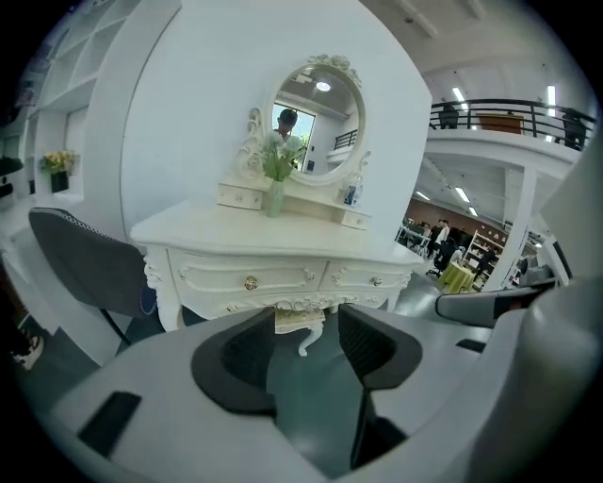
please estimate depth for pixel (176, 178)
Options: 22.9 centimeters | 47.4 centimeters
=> 47.4 centimeters
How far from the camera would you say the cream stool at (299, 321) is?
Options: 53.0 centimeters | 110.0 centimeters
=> 53.0 centimeters
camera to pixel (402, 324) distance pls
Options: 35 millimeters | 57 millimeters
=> 57 millimeters
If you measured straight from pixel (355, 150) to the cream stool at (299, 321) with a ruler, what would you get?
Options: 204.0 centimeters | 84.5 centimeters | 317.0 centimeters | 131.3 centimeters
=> 84.5 centimeters
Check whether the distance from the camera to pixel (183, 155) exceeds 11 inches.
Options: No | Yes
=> Yes
